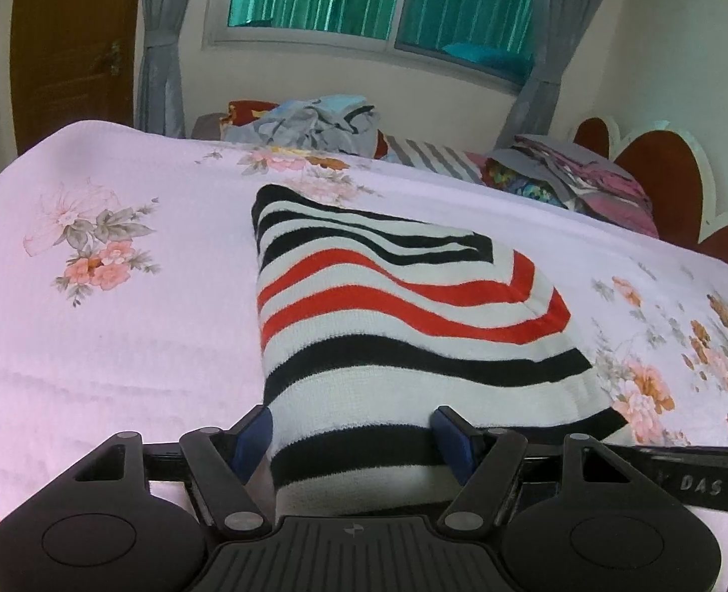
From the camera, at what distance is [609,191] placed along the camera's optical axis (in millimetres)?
1033

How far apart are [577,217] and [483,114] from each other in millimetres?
1427

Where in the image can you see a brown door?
(69, 61)

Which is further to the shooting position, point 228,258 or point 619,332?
point 619,332

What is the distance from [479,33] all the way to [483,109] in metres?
0.432

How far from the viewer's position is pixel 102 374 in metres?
0.172

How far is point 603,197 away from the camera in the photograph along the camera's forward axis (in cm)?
101.5

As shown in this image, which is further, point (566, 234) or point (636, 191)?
point (636, 191)

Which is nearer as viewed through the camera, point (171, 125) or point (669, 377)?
point (669, 377)

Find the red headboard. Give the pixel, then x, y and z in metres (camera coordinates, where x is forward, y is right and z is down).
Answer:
[656,177], at (1.234, 1.303, -0.562)

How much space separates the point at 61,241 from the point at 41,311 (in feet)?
0.268

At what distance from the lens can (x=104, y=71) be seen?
1176 mm

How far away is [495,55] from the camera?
1.604 meters

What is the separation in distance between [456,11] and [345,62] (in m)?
0.658

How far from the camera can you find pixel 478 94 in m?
1.650

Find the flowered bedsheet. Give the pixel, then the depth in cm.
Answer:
[104,352], 18.3 cm

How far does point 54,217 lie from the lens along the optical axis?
0.249 metres

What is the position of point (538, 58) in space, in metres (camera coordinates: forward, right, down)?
(1.487, 0.895, -1.240)

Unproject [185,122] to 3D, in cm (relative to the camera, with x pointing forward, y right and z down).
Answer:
(148.4, -82.7, -83.2)

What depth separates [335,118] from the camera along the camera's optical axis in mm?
1234
